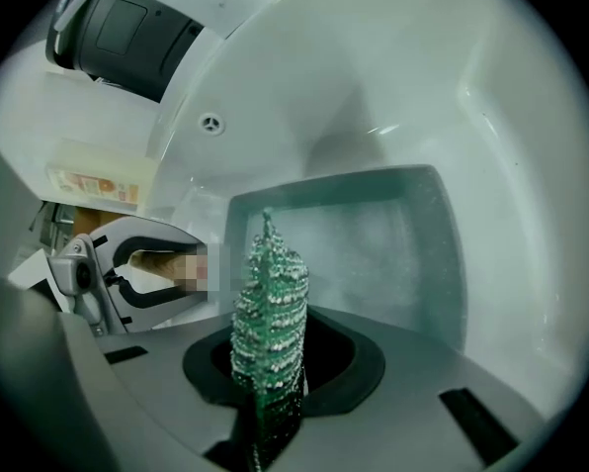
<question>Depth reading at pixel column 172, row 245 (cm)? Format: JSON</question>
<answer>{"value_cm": 12.2}</answer>
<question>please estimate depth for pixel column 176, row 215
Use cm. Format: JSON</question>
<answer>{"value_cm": 22.9}</answer>
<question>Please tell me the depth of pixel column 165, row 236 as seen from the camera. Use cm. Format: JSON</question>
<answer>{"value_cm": 11.6}</answer>
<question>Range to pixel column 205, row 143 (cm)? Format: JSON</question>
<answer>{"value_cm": 13.5}</answer>
